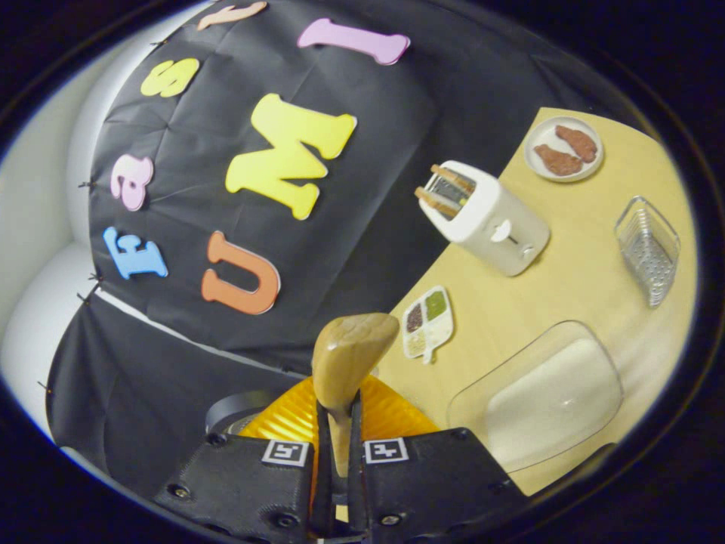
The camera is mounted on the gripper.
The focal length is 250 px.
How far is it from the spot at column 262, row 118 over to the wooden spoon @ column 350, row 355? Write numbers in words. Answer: Seven hundred fifteen millimetres.
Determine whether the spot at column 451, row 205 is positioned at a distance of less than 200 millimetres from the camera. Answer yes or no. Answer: No.
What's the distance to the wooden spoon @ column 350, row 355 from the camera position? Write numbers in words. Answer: Ninety millimetres.
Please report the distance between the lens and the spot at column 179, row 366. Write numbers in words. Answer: Seven hundred fifty-eight millimetres.
